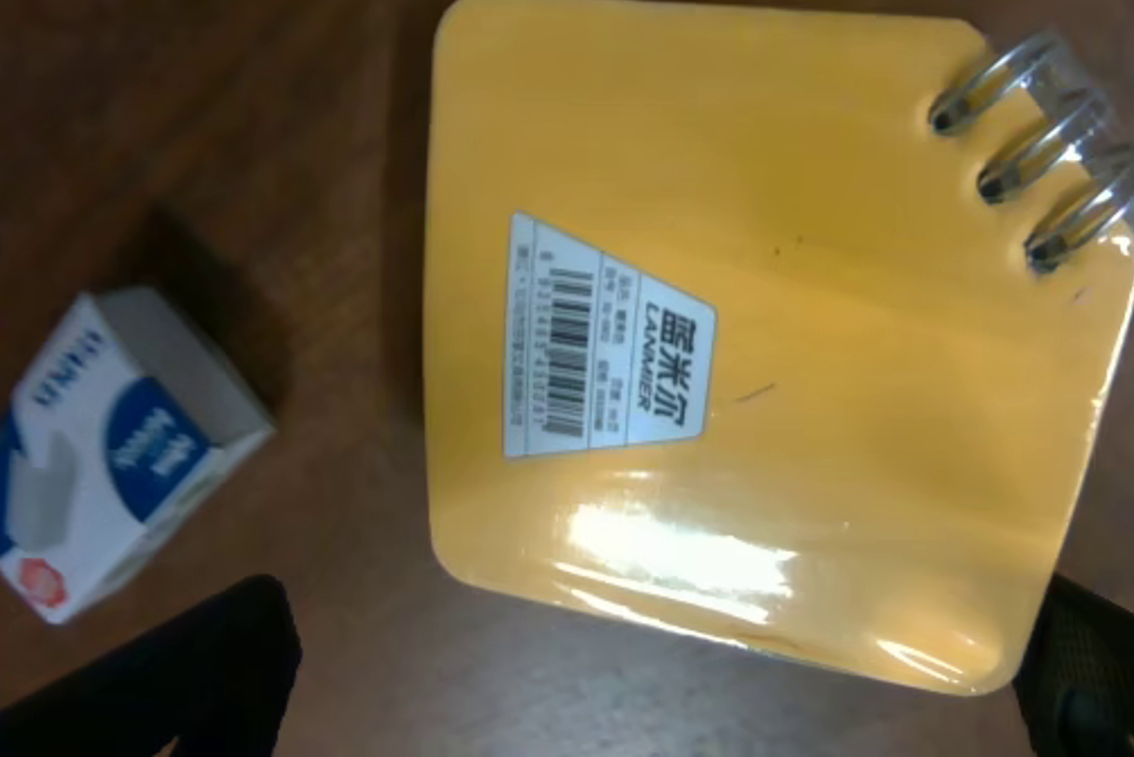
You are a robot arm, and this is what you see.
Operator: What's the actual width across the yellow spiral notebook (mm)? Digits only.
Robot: 80
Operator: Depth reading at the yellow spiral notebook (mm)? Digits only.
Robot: 81
